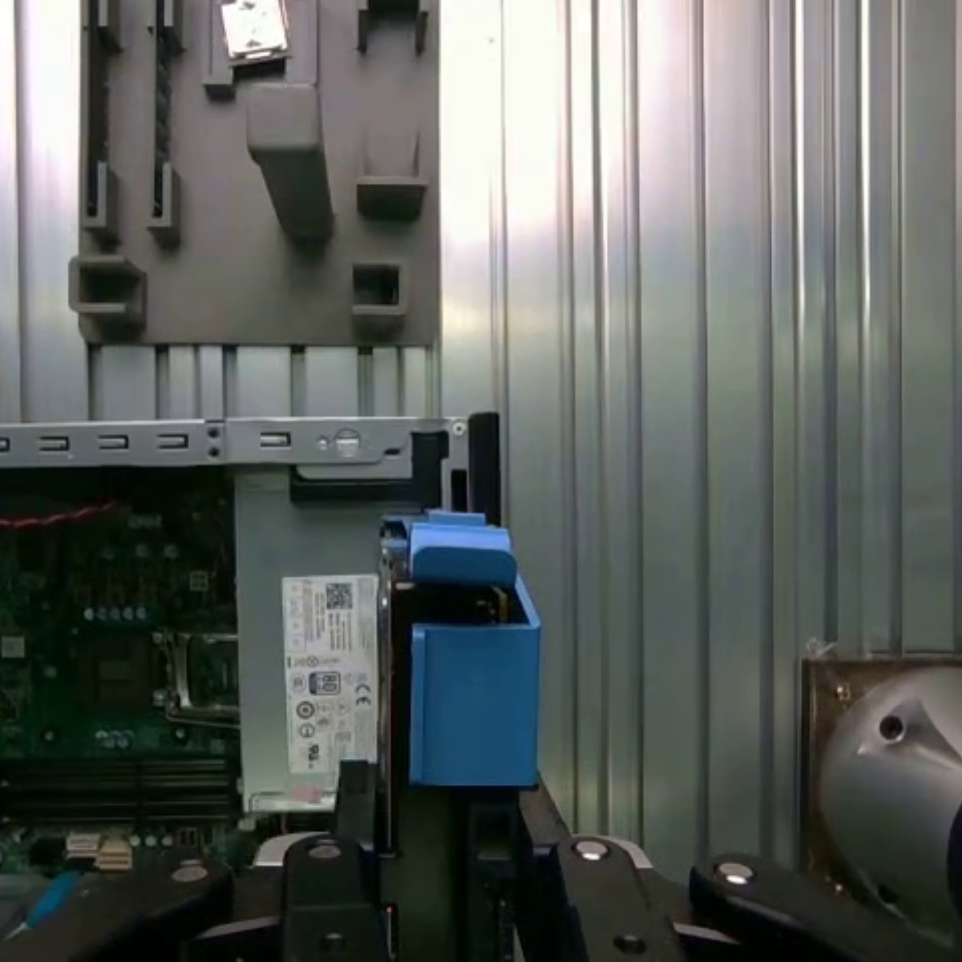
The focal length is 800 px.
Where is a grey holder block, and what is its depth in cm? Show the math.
Location: (283, 111)
Edges: (260, 165), (326, 158)
Size in the image = √((326 - 260)² + (165 - 158)²) = 66 px
Actual size ≈ 2.8 cm
Depth = focal length · actual size / size in the image = 800 · 2.8 / 66 = 33.9 cm
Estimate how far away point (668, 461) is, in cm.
46.8
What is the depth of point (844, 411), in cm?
47.0
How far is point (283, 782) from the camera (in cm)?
31.0
